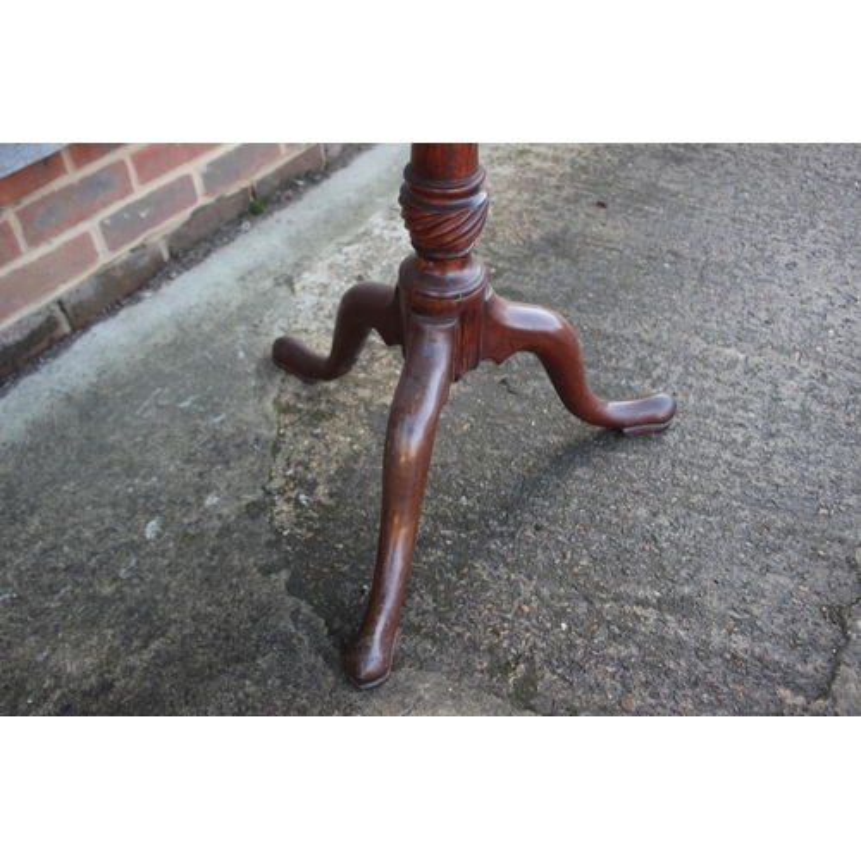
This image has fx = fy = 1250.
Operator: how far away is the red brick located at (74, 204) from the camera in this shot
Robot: ~177 centimetres.
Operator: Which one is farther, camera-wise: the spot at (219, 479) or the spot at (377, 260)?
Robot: The spot at (377, 260).
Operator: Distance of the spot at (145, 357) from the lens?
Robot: ~179 centimetres.
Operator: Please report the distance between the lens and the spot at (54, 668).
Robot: ~141 centimetres.
